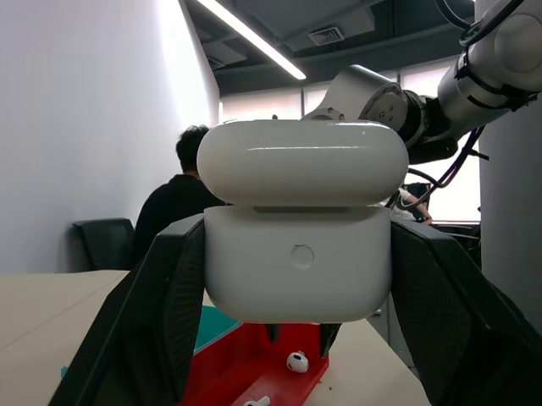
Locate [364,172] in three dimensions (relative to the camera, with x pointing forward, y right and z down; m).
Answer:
(0.077, 0.022, -0.007)

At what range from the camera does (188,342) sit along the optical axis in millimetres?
75

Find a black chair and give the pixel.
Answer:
(105, 240)

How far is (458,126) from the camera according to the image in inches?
12.73

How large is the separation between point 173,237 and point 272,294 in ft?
0.094

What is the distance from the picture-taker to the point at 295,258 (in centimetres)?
8.6

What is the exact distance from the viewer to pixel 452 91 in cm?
30.8

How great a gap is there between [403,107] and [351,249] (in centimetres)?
26.7

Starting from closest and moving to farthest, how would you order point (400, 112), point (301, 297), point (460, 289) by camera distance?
point (460, 289) < point (301, 297) < point (400, 112)

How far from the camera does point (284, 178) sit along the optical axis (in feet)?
0.255

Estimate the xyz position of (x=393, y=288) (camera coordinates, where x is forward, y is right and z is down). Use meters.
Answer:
(0.091, 0.034, 0.023)

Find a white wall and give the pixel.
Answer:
[76,127]

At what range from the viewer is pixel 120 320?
0.200 feet

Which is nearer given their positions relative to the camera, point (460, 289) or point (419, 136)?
point (460, 289)

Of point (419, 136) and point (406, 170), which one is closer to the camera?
point (406, 170)

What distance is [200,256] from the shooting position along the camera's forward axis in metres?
0.087

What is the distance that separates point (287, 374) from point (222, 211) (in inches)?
10.09

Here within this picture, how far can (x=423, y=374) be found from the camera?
0.243 feet
